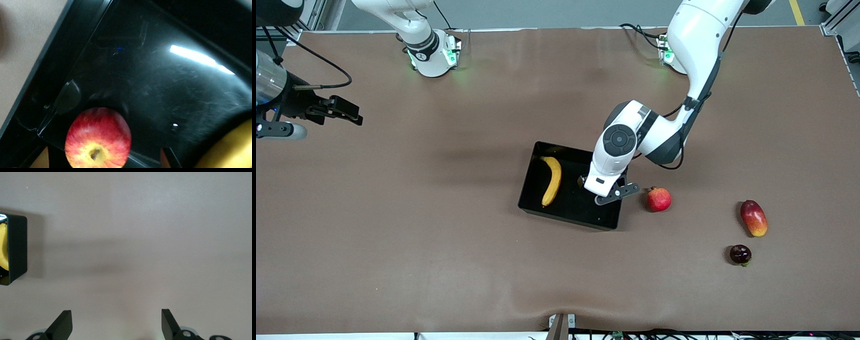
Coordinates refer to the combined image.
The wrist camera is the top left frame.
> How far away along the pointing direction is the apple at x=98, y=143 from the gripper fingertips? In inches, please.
0.8 in
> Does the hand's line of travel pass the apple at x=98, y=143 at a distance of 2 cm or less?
yes
